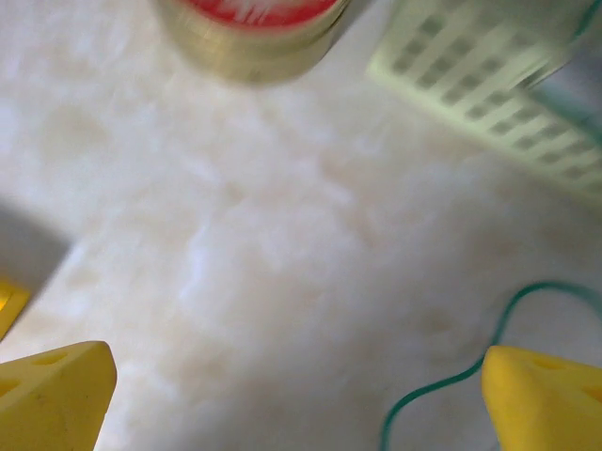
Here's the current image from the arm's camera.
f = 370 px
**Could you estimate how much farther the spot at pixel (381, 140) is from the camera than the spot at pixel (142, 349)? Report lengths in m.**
0.031

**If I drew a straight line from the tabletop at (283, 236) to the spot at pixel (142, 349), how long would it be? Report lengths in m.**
0.083

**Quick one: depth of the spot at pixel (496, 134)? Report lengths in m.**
0.187

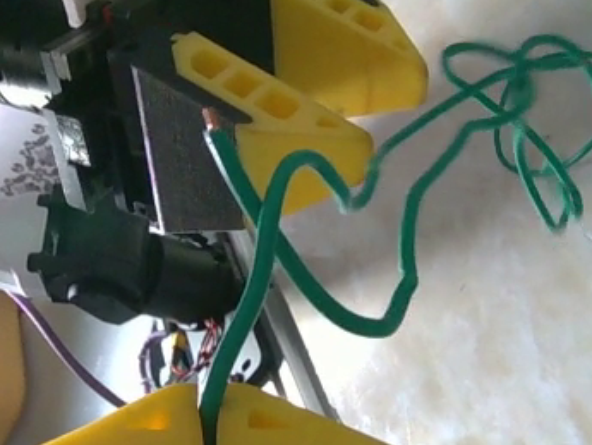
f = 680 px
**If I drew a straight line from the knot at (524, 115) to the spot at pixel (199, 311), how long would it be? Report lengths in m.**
0.269

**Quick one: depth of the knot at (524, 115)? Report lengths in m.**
0.370

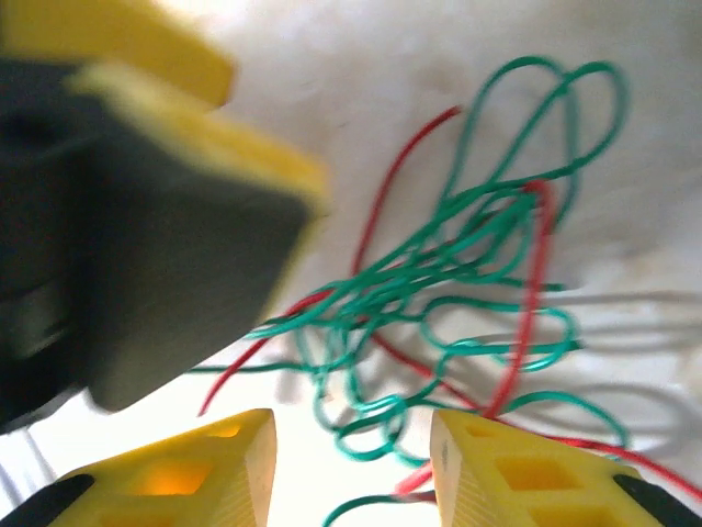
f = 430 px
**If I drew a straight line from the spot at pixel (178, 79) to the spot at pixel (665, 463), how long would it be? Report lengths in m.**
0.197

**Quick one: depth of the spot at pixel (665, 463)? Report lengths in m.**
0.146

